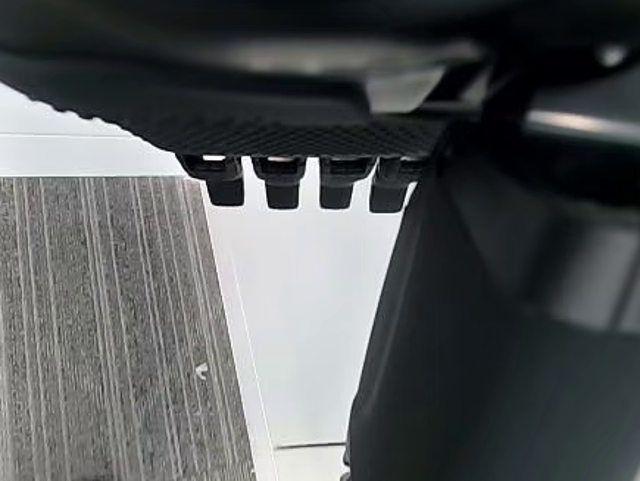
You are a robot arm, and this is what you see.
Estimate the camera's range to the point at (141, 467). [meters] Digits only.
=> 0.52
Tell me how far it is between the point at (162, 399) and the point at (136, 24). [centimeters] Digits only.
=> 59
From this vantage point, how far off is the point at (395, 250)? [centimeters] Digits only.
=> 7
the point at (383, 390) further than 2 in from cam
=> Yes
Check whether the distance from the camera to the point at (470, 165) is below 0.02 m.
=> No
